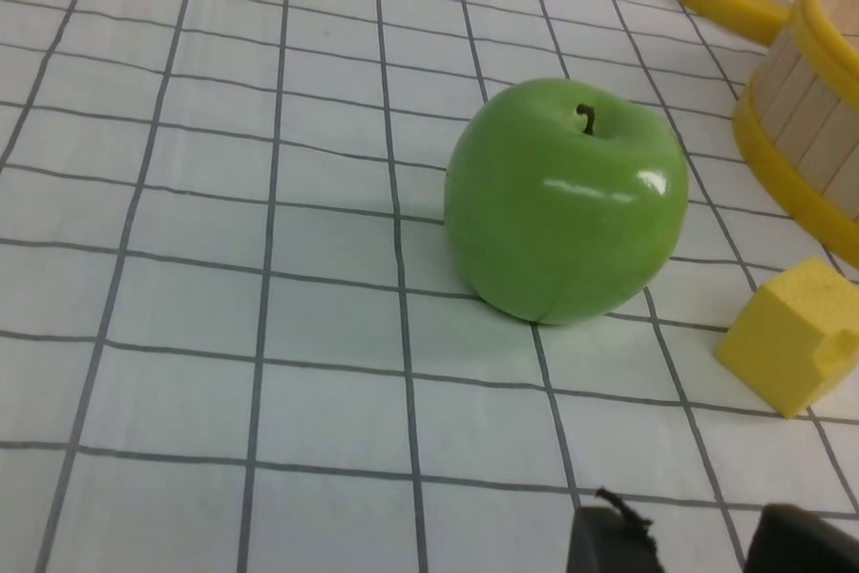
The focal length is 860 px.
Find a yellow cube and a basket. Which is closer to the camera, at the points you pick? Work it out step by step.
Yellow cube: at (807, 328), depth ≈ 28.1 cm
Basket: at (850, 149), depth ≈ 35.8 cm
Compare the depths: 28.1 < 35.8
Closer: yellow cube
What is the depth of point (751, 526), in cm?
11.0
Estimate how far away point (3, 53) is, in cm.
35.8
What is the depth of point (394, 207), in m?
0.338
